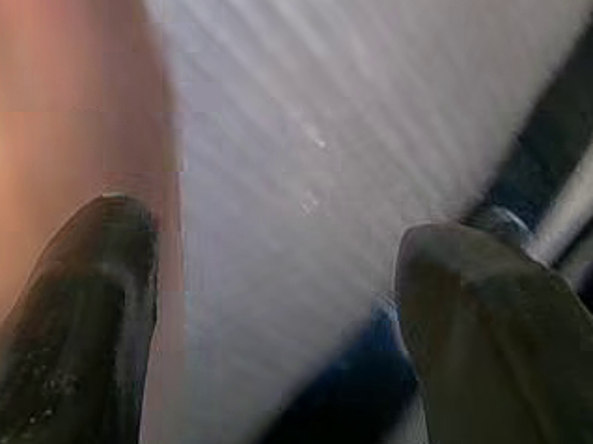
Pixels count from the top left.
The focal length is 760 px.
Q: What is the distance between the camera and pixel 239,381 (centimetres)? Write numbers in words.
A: twenty-nine centimetres
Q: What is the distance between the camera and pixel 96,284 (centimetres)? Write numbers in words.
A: seven centimetres
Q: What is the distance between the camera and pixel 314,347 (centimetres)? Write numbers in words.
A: thirty-one centimetres
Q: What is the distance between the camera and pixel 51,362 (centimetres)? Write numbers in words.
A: six centimetres
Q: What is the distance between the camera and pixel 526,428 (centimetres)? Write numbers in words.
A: seven centimetres
